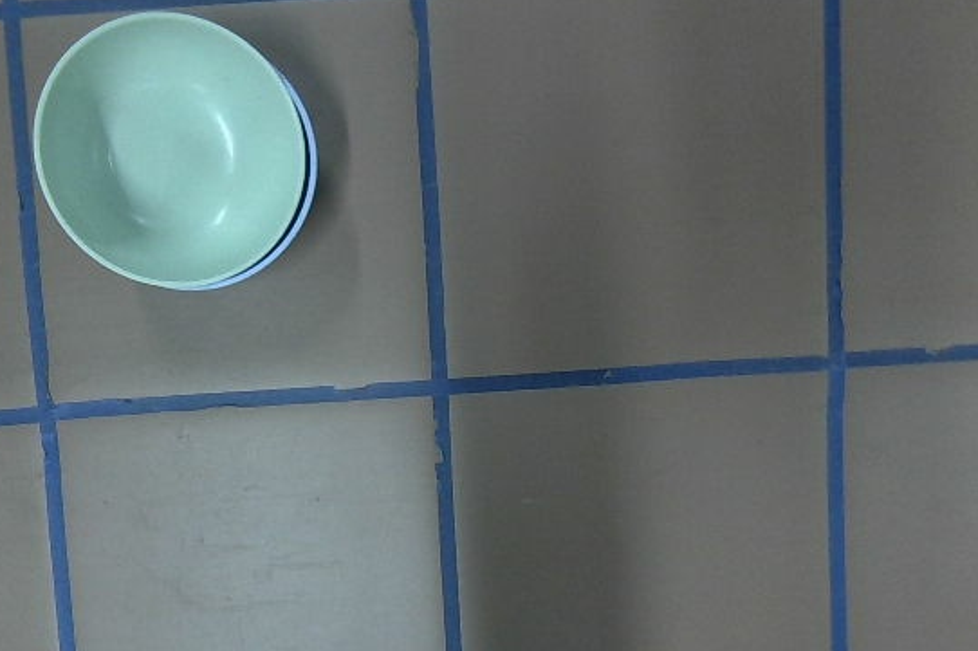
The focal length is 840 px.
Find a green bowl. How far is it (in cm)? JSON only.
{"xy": [166, 127], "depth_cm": 48.4}
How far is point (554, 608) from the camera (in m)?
0.522
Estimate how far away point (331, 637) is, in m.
0.524
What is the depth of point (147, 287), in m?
0.509
